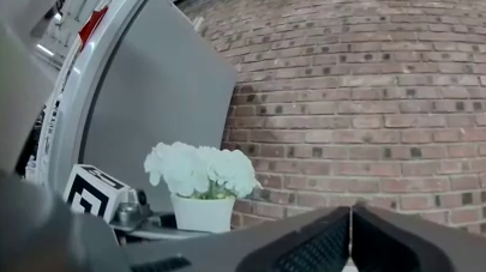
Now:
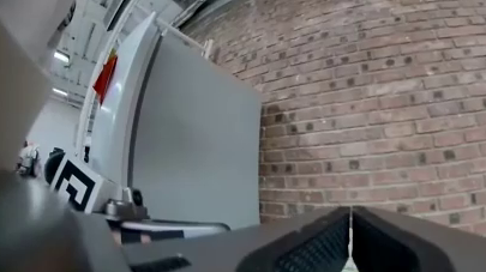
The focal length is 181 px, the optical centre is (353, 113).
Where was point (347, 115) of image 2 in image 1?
[317, 102]
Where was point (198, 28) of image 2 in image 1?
[192, 6]
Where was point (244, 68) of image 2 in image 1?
[227, 48]
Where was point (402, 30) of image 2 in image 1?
[385, 29]
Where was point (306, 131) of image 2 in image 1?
[275, 113]
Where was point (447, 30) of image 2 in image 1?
[428, 34]
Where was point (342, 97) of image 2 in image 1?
[316, 84]
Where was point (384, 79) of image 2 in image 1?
[360, 72]
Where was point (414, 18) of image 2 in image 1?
[399, 19]
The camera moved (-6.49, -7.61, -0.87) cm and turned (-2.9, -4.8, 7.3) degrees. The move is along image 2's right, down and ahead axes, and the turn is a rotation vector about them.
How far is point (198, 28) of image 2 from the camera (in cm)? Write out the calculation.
Same point in image 1: (192, 6)
Lens distortion: too large to triangulate
Estimated depth: about 130.6 cm
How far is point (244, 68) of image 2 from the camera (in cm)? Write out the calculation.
Same point in image 1: (227, 48)
Lens distortion: too large to triangulate
Estimated depth: about 96.6 cm
